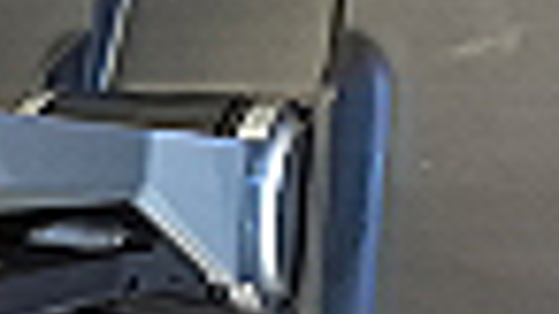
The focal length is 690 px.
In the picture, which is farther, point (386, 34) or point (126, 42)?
point (126, 42)

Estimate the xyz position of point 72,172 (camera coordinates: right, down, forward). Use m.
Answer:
(-0.073, 0.005, 0.237)

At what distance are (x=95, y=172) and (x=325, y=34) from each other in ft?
0.813

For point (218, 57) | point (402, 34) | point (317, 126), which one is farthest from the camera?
point (218, 57)

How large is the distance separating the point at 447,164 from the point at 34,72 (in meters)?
0.310

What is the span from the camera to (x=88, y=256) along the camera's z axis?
28.2 cm

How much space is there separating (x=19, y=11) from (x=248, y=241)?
0.309 m

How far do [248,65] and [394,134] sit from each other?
123mm

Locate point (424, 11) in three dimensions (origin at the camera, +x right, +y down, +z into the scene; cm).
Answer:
(8.5, -8.7, 42.0)

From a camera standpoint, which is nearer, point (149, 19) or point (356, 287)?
point (356, 287)

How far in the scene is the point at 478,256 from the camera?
1.287 ft

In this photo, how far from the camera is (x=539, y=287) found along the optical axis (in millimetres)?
384

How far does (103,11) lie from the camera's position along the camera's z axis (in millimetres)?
516

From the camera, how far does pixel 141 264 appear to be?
1.000 ft

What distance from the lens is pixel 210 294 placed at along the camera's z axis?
0.363m

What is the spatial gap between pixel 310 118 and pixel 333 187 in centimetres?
4.0

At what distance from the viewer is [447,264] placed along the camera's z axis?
394 mm

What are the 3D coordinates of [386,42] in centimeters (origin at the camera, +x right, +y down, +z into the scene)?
(6.3, -6.9, 42.2)

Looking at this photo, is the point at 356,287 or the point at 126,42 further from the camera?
the point at 126,42

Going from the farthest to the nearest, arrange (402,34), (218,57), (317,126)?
1. (218,57)
2. (402,34)
3. (317,126)

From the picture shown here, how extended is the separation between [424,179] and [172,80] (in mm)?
203

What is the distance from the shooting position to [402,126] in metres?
0.411

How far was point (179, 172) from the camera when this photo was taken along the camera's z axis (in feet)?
0.990
